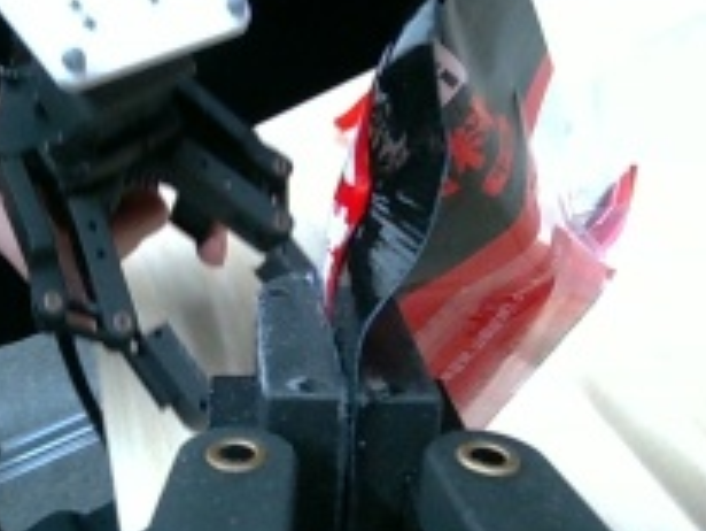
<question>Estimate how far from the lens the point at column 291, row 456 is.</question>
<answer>Looks like 7.0 centimetres.</answer>
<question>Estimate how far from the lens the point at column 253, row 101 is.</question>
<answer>Looks like 109.9 centimetres.</answer>
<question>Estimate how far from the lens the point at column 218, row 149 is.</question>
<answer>Looks like 26.9 centimetres.</answer>
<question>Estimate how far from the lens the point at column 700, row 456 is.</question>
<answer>Looks like 24.1 centimetres.</answer>
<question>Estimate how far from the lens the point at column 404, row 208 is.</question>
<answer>Looks like 9.2 centimetres.</answer>
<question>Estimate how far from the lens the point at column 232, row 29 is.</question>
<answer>Looks like 20.9 centimetres.</answer>
